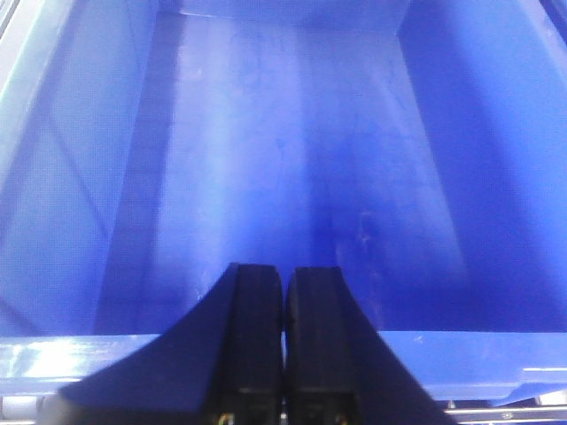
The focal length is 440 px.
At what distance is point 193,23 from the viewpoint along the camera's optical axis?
1.755 ft

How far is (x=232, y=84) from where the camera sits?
48.6 centimetres

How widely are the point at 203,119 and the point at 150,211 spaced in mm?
120

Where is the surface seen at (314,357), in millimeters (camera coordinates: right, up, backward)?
(7, -29, -78)

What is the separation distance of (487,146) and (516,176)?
46 mm

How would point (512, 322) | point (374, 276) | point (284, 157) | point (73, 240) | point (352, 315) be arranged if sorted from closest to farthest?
point (352, 315), point (73, 240), point (512, 322), point (374, 276), point (284, 157)

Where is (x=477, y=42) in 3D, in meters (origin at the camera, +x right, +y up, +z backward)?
(0.183, 0.136, -0.398)

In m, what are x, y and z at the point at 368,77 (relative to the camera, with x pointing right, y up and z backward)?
(0.112, 0.139, -0.524)

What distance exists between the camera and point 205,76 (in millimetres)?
487

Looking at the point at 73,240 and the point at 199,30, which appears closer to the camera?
the point at 73,240

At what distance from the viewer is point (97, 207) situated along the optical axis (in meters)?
0.326

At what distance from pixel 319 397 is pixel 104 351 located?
0.395 feet

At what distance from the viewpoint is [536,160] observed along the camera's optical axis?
0.315 meters

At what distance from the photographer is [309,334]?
8.5 centimetres

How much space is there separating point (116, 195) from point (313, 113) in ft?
0.732

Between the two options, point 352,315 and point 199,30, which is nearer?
point 352,315

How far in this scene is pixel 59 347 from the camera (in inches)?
6.42

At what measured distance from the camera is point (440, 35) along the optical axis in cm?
46.5

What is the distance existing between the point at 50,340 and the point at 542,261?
0.302 metres

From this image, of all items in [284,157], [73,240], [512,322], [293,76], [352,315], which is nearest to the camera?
[352,315]

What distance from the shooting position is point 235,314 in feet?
0.298

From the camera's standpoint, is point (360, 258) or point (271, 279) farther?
point (360, 258)

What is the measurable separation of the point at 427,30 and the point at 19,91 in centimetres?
42.9
